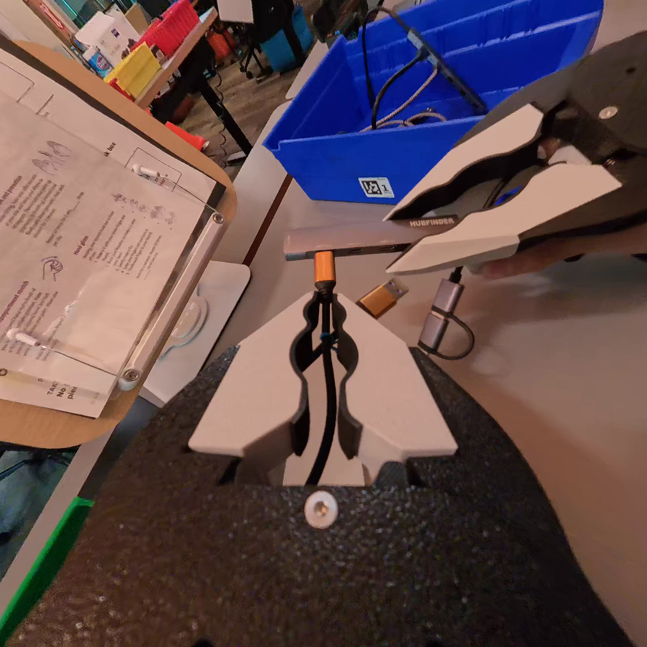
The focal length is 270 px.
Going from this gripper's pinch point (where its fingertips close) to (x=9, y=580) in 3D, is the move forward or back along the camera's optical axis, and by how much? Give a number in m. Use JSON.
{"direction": "forward", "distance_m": 0.210}

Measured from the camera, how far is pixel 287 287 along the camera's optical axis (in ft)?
1.197

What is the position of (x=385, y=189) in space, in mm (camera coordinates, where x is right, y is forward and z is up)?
(74, 324, 159)

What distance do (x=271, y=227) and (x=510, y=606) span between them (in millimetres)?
465

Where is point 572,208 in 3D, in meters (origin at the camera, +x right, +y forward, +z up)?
(0.109, 0.119, 0.050)

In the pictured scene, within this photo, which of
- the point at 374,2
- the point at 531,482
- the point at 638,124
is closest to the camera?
the point at 531,482

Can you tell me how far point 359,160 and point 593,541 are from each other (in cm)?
35.3

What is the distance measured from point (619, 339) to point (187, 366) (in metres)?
0.446

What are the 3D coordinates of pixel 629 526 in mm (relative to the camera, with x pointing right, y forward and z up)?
(174, 154, -116)

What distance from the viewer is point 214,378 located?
83 mm

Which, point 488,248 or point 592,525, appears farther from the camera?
point 592,525

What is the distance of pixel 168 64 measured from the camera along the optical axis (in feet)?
4.576

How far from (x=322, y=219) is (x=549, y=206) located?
30.4 cm

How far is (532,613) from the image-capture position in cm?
3.9

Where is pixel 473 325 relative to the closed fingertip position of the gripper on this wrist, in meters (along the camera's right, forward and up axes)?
(0.132, 0.087, -0.016)

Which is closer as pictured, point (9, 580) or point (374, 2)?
point (9, 580)

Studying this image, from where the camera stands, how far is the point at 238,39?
3983 mm

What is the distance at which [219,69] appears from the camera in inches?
161.87

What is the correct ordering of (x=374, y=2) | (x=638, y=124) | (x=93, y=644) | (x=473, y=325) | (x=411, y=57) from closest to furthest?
(x=93, y=644)
(x=638, y=124)
(x=473, y=325)
(x=411, y=57)
(x=374, y=2)

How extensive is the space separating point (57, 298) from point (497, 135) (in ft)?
1.163

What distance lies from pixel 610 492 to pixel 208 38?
6145mm

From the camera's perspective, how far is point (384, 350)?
95mm

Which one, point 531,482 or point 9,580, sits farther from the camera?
point 9,580

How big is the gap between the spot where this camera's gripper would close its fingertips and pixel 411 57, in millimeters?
411

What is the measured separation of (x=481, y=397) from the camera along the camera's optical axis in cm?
21.3

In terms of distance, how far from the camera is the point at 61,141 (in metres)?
0.259

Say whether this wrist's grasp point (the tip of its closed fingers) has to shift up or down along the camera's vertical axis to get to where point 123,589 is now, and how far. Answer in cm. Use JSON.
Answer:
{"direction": "down", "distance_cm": 5.4}
